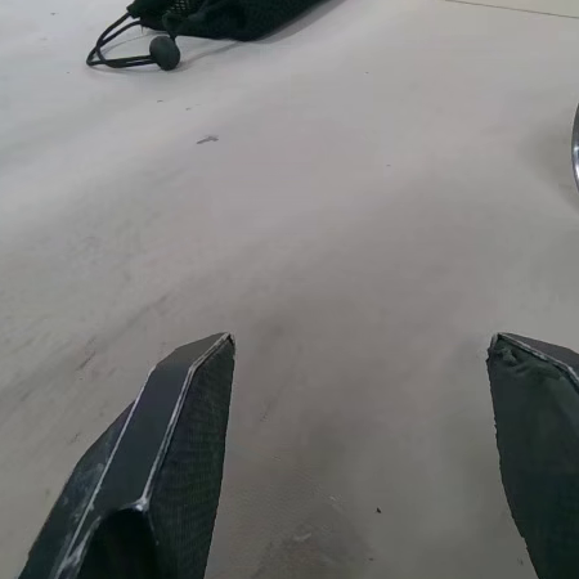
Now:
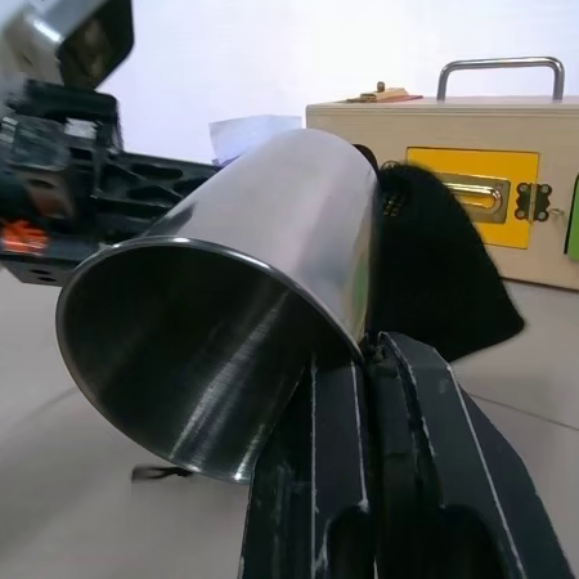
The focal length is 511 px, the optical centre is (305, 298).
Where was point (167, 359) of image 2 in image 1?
moved
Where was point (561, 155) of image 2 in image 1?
out of view
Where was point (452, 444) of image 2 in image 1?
on the gripper
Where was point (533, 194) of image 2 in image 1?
out of view
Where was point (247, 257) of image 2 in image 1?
moved
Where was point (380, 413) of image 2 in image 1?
on the gripper
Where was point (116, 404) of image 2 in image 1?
on the gripper
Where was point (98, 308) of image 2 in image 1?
on the gripper
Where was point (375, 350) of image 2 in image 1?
on the gripper
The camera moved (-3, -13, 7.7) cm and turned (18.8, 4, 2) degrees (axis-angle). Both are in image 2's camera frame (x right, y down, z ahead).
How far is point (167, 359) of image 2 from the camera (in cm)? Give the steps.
In image 1: it moved, so can't triangulate
Depth by eye ≈ 11.4 cm
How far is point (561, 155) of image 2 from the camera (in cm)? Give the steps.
In image 1: out of view, so can't triangulate
Depth by eye ≈ 35.6 cm
